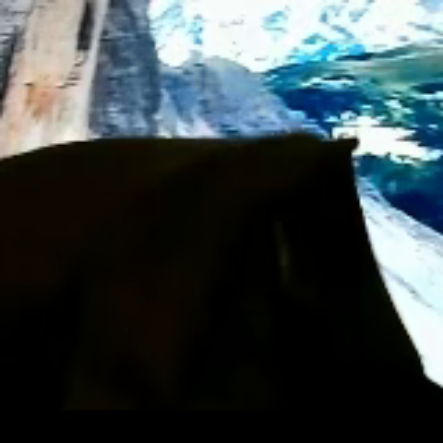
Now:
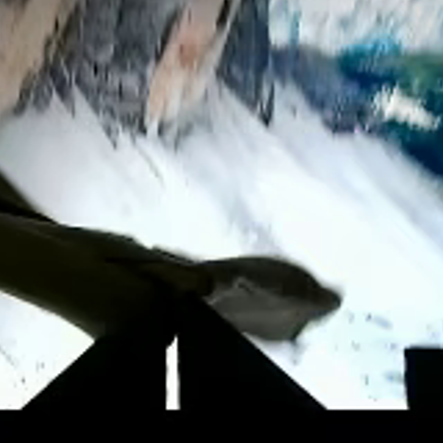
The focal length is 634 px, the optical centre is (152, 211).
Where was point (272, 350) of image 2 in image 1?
out of view
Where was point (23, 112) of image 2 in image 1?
out of view
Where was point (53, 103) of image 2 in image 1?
out of view
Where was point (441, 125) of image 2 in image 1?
[441, 159]
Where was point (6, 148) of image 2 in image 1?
out of view
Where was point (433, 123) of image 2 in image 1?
[428, 156]
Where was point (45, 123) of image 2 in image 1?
out of view
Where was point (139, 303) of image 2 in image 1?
on the gripper
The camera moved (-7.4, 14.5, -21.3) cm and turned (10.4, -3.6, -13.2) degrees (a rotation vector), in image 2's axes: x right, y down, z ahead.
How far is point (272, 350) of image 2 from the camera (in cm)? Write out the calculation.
In image 1: out of view, so can't triangulate
Depth ≈ 50.1 cm
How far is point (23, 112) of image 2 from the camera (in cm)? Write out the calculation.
In image 1: out of view, so can't triangulate
Depth ≈ 61.2 cm
